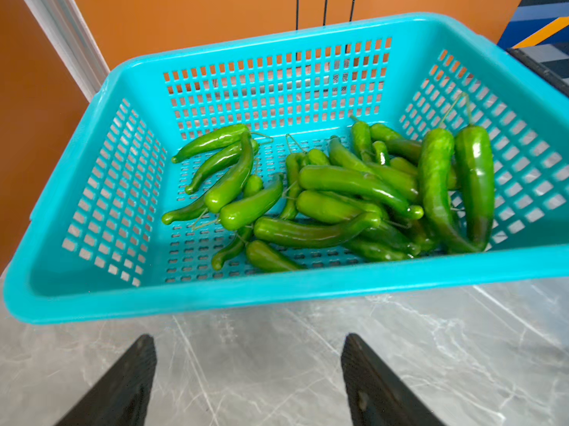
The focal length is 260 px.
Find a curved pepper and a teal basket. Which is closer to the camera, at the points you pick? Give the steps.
Curved pepper: at (223, 136), depth ≈ 30.6 cm
Teal basket: at (99, 262), depth ≈ 20.1 cm
Depths: 20.1 < 30.6
Closer: teal basket
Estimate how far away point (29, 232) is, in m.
0.159
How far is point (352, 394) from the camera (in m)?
0.087
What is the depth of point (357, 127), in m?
0.293
